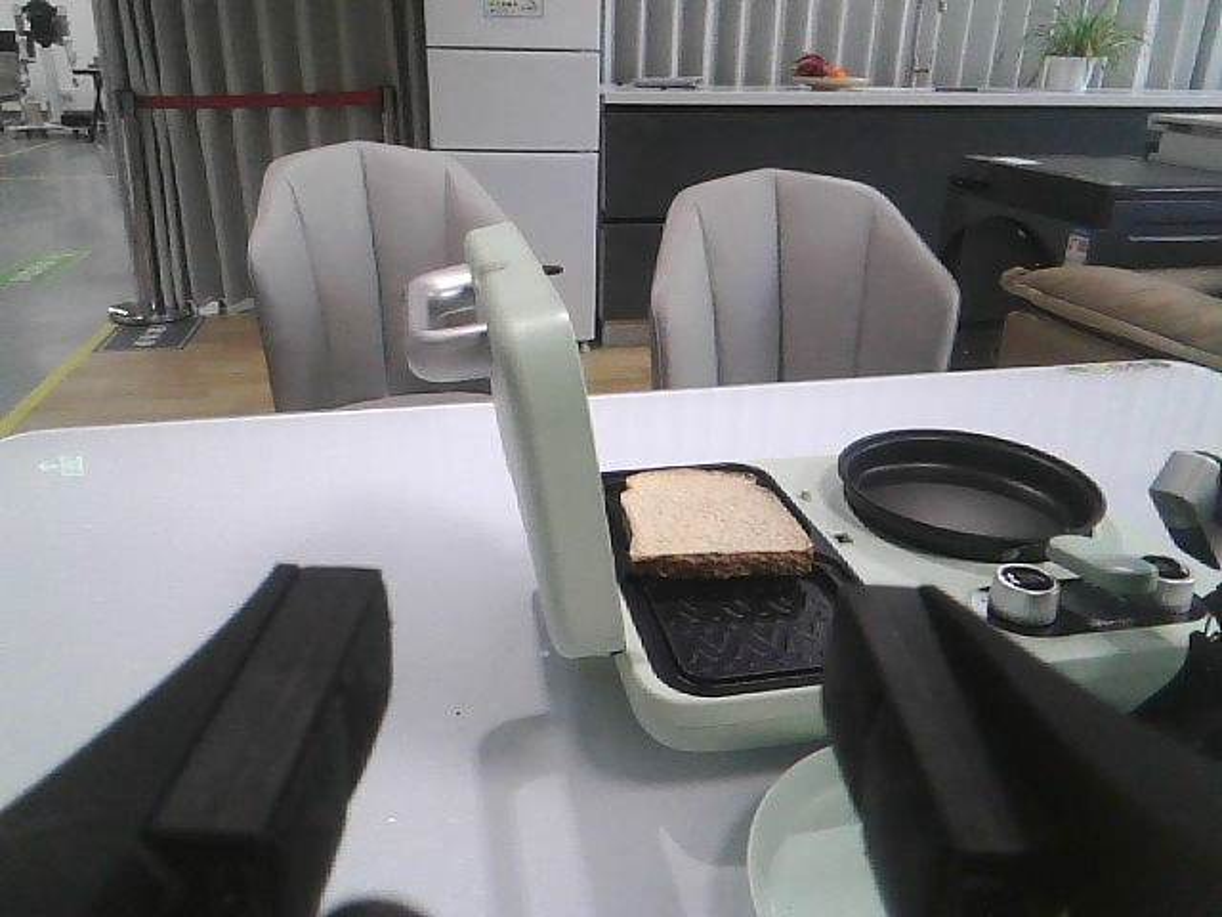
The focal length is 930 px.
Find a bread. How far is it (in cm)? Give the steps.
Position in the image: (697, 520)
Edge pixels: (627, 523), (799, 523)
Apparent size = 799 - 627 = 172 px
Physical size ≈ 10.3 cm
Depth = focal length × physical size / apparent size = 930 × 10.3 / 172 = 55.7 cm
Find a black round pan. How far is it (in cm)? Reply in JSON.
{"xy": [944, 491], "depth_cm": 65.4}
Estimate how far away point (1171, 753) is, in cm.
7.4
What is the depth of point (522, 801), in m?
0.454
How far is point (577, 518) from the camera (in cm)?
37.3
